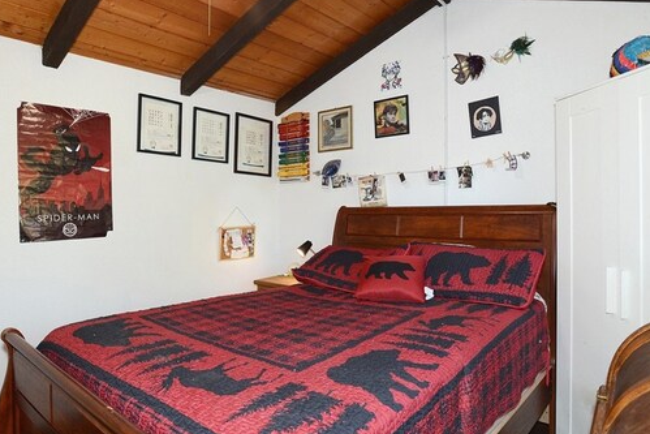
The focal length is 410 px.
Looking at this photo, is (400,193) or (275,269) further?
(275,269)

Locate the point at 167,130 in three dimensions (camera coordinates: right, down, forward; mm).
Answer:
(-1242, -679, 3199)

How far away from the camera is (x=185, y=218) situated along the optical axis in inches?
132

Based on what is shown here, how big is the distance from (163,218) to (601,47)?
316 cm

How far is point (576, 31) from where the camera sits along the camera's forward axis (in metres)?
2.57

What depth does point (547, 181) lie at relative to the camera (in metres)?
2.67

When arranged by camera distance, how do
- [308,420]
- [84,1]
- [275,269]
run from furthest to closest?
[275,269]
[84,1]
[308,420]

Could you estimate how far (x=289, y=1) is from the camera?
2633mm

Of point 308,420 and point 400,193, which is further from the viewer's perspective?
point 400,193

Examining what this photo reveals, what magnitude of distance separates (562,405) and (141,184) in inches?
119

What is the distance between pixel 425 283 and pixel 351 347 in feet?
3.43

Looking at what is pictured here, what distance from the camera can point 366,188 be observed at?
11.7ft

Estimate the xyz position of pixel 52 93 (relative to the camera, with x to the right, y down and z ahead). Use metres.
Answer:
(-1.75, -0.80, 2.58)

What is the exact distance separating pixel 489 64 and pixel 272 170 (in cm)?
214

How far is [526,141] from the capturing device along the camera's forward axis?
2760mm

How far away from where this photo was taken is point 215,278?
3584 mm

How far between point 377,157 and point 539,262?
1567 mm

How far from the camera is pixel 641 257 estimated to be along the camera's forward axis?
1838 millimetres

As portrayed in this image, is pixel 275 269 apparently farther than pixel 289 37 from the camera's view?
Yes

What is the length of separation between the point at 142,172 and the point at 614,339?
3045 mm

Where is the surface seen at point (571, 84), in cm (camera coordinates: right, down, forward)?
(153, -83, 260)

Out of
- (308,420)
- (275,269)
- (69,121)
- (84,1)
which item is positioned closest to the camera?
(308,420)

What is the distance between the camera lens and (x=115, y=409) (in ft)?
4.07
